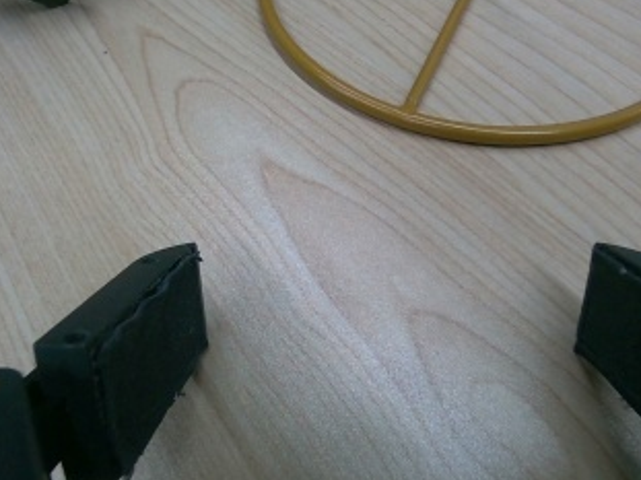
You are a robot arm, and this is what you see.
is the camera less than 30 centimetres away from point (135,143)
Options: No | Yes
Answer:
Yes
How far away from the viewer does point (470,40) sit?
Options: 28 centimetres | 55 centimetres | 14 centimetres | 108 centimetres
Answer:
14 centimetres
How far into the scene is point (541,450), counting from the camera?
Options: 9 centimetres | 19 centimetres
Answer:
9 centimetres
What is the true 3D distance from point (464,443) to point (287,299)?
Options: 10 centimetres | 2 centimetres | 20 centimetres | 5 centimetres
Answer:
5 centimetres
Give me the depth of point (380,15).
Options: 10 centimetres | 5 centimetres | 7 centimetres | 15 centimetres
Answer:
15 centimetres
